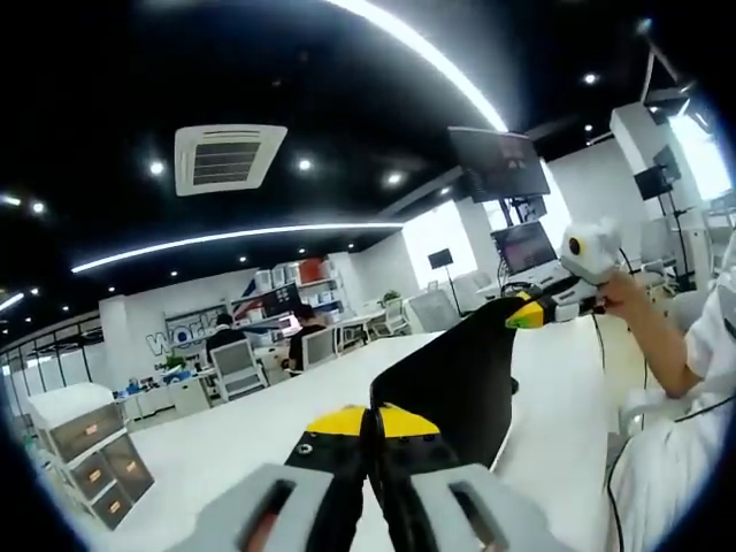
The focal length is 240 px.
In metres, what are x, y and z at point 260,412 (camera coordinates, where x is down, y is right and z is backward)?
(0.407, -0.377, -0.679)

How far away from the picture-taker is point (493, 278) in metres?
4.725

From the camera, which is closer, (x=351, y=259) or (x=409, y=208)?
(x=409, y=208)

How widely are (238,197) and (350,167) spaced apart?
1.625m

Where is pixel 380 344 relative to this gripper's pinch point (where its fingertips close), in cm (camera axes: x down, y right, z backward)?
(24.1, 4.3, -118.2)

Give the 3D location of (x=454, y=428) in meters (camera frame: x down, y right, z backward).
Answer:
(0.122, 0.073, -0.181)

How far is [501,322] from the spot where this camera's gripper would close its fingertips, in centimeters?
19.9

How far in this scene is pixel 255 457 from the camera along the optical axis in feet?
1.283

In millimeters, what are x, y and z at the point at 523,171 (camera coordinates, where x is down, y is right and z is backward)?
(-570, 723, -888)

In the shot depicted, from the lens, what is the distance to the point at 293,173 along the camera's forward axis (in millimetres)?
2772

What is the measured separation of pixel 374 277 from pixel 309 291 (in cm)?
182.9

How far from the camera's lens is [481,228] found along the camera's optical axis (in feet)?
15.621

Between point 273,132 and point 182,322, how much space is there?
14.290 ft

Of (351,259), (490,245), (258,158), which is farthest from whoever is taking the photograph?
(351,259)

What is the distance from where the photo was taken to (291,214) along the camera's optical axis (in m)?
3.913

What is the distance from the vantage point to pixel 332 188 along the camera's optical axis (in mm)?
3507

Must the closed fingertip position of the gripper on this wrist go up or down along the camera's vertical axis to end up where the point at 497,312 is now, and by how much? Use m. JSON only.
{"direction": "up", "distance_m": 0.027}

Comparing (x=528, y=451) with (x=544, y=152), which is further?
(x=544, y=152)

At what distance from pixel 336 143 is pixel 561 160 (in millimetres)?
4049

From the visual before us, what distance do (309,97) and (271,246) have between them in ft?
13.292

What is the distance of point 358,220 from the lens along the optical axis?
5.203 meters

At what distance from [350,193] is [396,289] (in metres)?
3.042

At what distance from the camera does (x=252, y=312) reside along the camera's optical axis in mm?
4645

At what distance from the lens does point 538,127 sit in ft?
8.117

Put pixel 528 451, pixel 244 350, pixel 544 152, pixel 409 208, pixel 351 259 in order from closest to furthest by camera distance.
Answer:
pixel 528 451
pixel 244 350
pixel 544 152
pixel 409 208
pixel 351 259

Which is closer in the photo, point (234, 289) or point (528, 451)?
point (528, 451)

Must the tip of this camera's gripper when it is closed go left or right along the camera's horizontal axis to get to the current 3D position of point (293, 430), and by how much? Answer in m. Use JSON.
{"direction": "left", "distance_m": 0.193}
